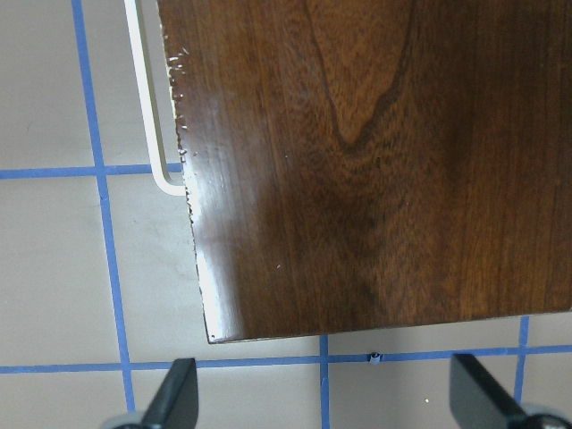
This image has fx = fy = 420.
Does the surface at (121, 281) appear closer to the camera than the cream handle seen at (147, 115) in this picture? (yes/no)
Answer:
no
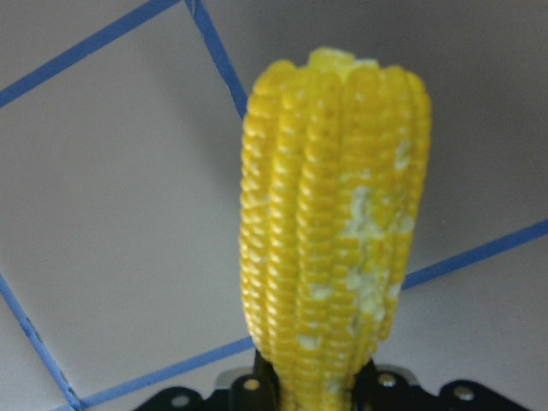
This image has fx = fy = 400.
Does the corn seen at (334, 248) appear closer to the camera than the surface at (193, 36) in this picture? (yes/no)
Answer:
yes
